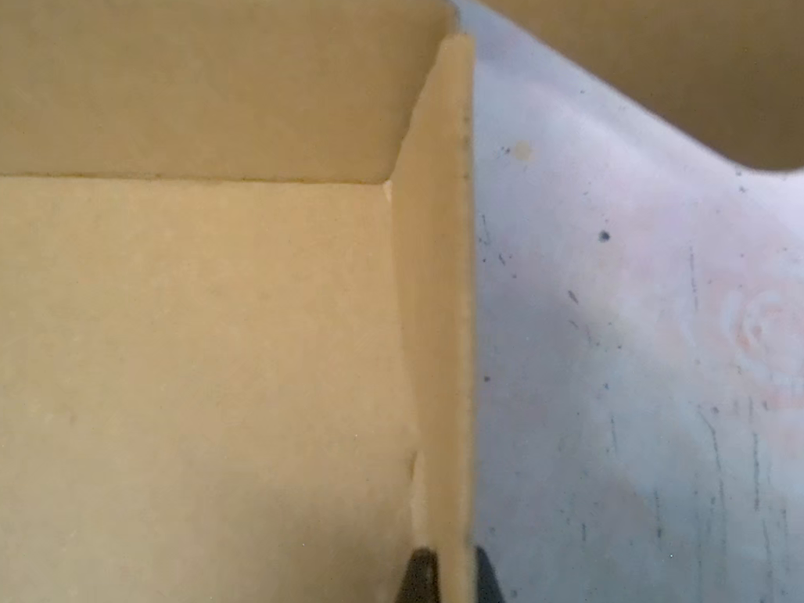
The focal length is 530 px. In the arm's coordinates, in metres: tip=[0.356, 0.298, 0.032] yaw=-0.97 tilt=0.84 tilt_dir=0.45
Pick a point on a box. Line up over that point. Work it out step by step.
Box: at (77, 339)
Going straight down, the gripper lands at: (435, 578)
Gap right in the image ≈ -0.074 m
Gap up in the image ≈ 0.042 m
Image right, in the arm's axes = (cos(yaw), sin(yaw)) = (cos(-0.97), sin(-0.97)) = (0.565, -0.825)
Image up, in the arm's axes = (-sin(yaw), cos(yaw)) = (0.825, 0.565)
Move = gap right × image right + gap up × image up = -0.074 × (0.565, -0.825) + 0.042 × (0.825, 0.565) = (-0.007, 0.085) m
Goal = tip + move = (0.356, 0.298) + (-0.007, 0.085) = (0.349, 0.383) m
Distance to move = √((-0.007)² + 0.085²) = 0.085 m
Lined up already (within 0.02 m)? 0.085 ≥ 0.02, so no
